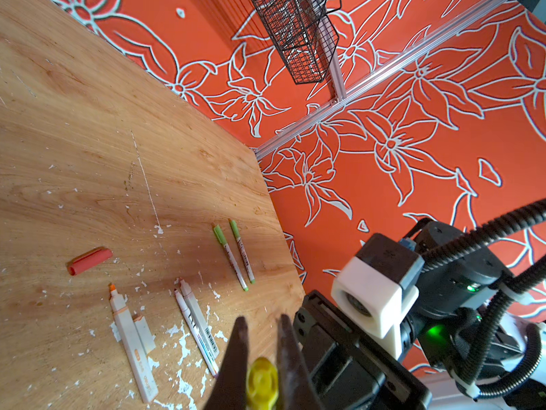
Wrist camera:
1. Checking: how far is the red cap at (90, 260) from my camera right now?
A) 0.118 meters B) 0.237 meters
B) 0.237 meters
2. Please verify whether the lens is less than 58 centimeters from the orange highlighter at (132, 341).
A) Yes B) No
A) Yes
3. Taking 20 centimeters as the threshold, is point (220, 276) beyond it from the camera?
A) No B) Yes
B) Yes
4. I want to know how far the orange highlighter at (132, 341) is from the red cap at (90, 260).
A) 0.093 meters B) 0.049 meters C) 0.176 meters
A) 0.093 meters
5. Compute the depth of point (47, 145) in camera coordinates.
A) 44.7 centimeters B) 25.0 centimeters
B) 25.0 centimeters
